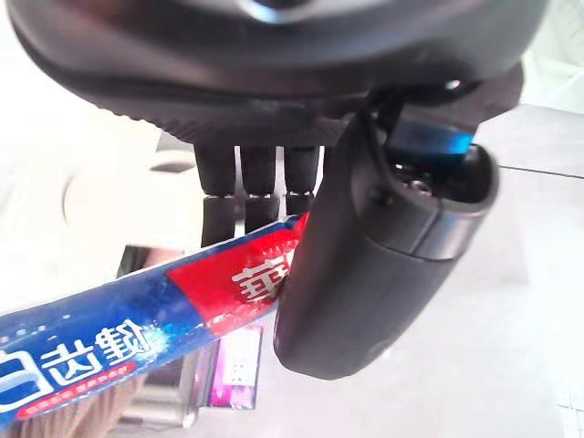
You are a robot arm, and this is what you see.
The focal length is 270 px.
**Question:** Which is closer: the spot at 501,338, the spot at 220,53?
**Answer:** spot at 220,53

**Question:** camera to the spot at 355,338 distance pls
I need it in millimeters. Number only.
**Answer:** 74

**Question:** How far from the spot at 355,338 is the spot at 101,370? I need it in millimeters. Number only.
**Answer:** 77

**Question:** How far from the camera would you say the spot at 316,317 is? I need it in millimeters. Number only.
**Answer:** 74

**Question:** From where this photo was taken, how far away is the spot at 255,124? I need it in millimeters. Number only.
**Answer:** 66

**Question:** What distance separates the spot at 312,259 from the camera? I need it in millimeters. Number only.
**Answer:** 67

**Question:** From the camera, how far is the spot at 101,370? I need it in millimeters. Number only.
**Answer:** 83

